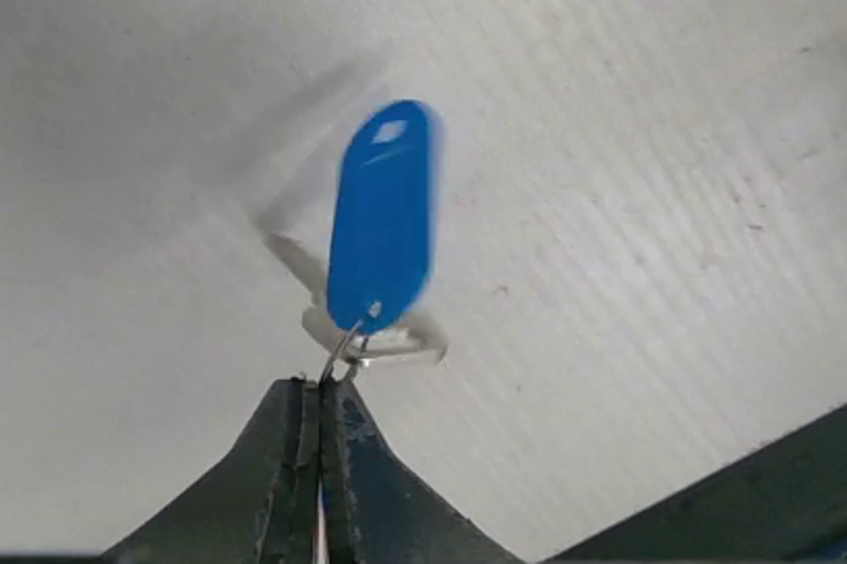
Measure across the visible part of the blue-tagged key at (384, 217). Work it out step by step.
Physical span ≈ 1.8 cm
Opposite edges: (336, 212), (432, 223)
Span in pixels = √((432 − 336)² + (223 − 212)²) = 97 px
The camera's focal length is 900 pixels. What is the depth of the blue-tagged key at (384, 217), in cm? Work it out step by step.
Depth = focal length × physical span ÷ span in pixels = 900 × 1.8 ÷ 97 = 16.7 cm
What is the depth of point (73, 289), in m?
0.201
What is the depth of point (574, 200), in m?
0.199
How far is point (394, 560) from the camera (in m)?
0.075
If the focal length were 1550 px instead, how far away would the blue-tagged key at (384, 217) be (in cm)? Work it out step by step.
Depth = focal length × physical span ÷ span in pixels = 1550 × 1.8 ÷ 97 = 28.8 cm
